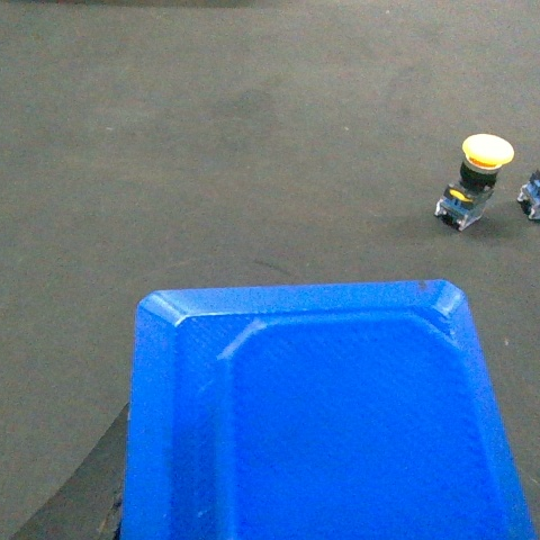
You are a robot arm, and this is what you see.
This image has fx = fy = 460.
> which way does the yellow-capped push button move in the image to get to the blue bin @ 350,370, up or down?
Down.
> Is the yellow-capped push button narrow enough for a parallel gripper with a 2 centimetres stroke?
No.
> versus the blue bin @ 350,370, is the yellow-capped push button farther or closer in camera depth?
Farther.
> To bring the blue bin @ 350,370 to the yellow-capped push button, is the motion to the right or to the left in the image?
Right.
